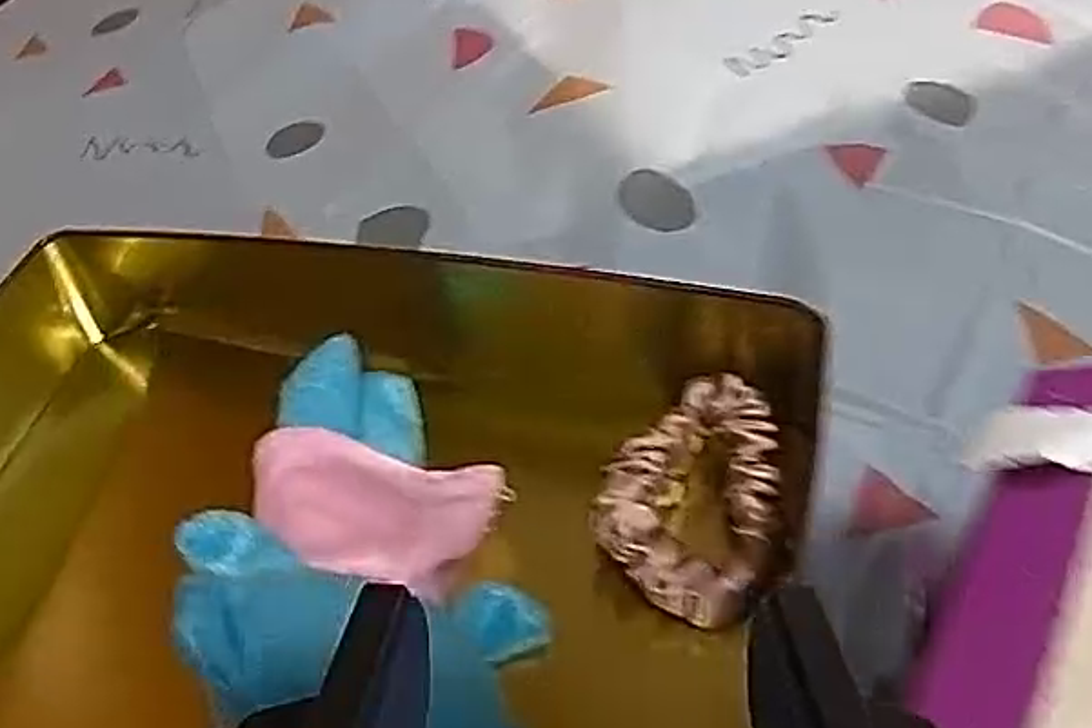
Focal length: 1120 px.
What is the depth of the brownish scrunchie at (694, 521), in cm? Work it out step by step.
Real size ≈ 6.8 cm
Edges: (639, 596), (765, 399)
Size in pixels = √((765 - 639)² + (596 - 399)²) = 234 px
Depth = focal length × real size / size in pixels = 1120 × 6.8 / 234 = 32.5 cm
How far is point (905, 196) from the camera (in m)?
0.421
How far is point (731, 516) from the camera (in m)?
0.305
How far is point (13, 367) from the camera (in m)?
0.362
